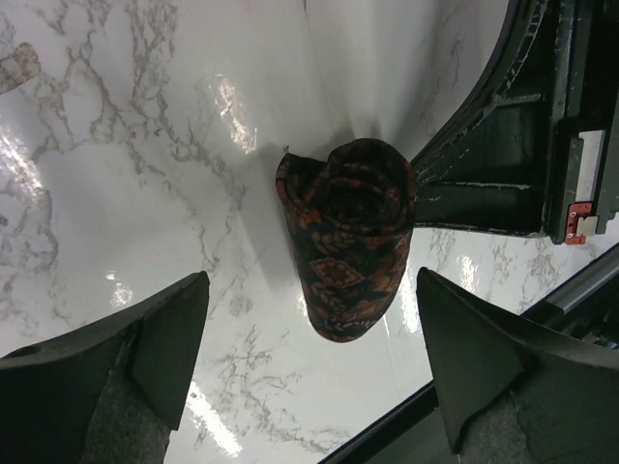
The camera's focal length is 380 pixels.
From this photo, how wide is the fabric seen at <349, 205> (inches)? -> Approx. 2 in.
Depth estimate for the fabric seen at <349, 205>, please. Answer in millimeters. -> Approx. 161 mm.
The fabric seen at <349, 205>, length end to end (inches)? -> Approx. 3 in.
